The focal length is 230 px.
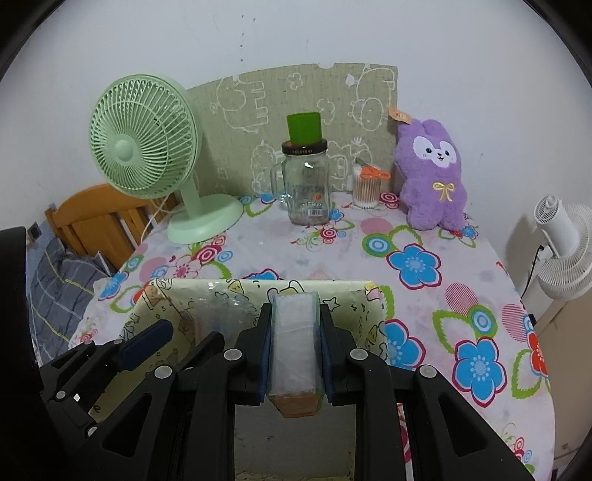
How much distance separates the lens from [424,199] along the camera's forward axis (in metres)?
0.33

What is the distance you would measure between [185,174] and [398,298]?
0.34 meters

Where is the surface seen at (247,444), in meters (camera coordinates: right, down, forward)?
(-0.041, 0.165, 0.143)

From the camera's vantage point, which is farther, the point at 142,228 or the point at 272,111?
the point at 142,228

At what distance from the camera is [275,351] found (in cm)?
8.9

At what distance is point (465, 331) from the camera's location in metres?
0.20

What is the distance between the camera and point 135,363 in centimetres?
10.9

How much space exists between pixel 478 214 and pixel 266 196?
21.77 inches

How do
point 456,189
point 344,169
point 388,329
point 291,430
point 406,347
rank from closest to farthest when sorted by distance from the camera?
point 291,430, point 406,347, point 388,329, point 456,189, point 344,169

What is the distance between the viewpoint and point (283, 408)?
3.52 inches

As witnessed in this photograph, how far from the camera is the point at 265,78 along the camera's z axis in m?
0.35

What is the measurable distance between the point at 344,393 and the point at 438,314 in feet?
0.74

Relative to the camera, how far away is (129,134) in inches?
8.66

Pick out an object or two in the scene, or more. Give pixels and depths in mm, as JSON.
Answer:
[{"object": "floral-cloth table", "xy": [426, 237], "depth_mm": 334}, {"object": "soft tissue pack", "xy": [294, 333], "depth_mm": 95}, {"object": "green cup", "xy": [304, 128], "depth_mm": 298}, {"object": "open box", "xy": [259, 287], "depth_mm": 166}]

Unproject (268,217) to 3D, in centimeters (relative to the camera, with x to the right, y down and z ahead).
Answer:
(-4.9, -7.0, 43.2)

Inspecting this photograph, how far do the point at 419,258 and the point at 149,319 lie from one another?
0.34m

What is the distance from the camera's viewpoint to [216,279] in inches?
6.82

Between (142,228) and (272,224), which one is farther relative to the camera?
(142,228)
